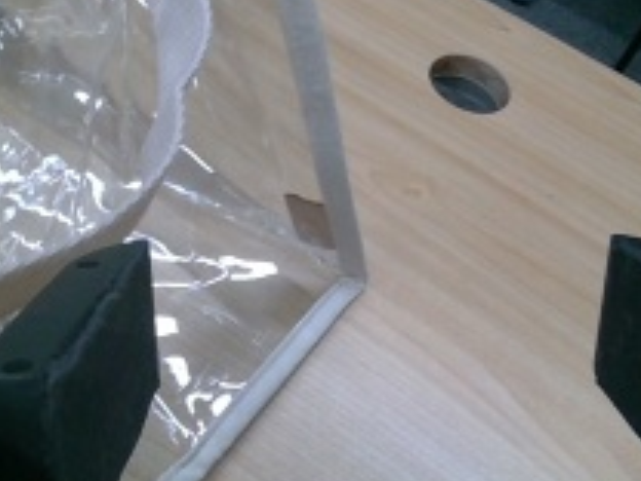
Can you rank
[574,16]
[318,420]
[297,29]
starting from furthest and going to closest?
1. [574,16]
2. [318,420]
3. [297,29]

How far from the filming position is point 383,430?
10.27 inches

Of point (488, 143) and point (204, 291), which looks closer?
point (204, 291)

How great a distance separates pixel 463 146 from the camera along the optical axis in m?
0.358

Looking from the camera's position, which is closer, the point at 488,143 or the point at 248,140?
the point at 248,140

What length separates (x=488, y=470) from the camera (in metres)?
0.260

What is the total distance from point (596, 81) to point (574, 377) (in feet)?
0.682

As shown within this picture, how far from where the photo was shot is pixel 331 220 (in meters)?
0.251

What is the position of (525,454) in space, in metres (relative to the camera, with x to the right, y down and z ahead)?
(0.081, 0.085, 0.266)

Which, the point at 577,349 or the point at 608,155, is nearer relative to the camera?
the point at 577,349

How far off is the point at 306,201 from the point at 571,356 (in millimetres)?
140

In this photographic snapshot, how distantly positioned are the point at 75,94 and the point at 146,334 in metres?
0.263

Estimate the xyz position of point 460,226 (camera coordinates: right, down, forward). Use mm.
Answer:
(68, -7, 326)

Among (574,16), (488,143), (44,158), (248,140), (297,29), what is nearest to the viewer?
(297,29)

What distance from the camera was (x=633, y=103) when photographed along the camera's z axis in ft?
1.333

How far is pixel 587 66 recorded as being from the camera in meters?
0.419

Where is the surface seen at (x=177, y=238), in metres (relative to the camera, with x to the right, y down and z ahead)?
(-0.062, -0.001, 0.292)

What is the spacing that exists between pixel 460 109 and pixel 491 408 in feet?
0.569

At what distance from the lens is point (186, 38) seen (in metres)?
0.156

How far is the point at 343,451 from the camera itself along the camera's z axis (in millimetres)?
253

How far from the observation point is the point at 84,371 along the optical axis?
7.3cm

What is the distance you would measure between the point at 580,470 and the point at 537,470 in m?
0.019

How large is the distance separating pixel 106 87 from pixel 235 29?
0.083 meters
